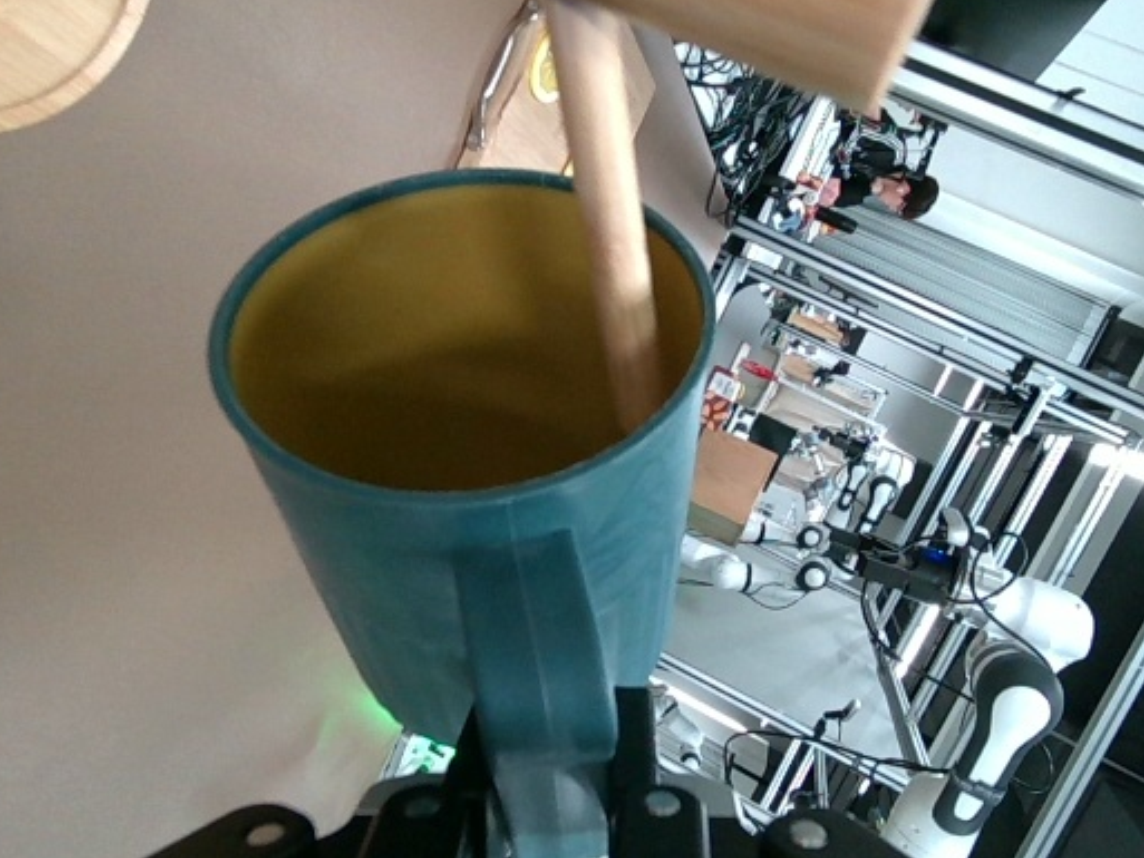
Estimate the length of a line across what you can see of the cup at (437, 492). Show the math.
True size ≈ 10.9 cm
Opposite edges: (401, 725), (487, 170)
Size in the image = √((487 − 401)² + (725 − 170)²) = 562 px
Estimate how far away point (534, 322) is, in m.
0.18
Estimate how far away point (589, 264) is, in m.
0.14
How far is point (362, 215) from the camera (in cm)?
15.5
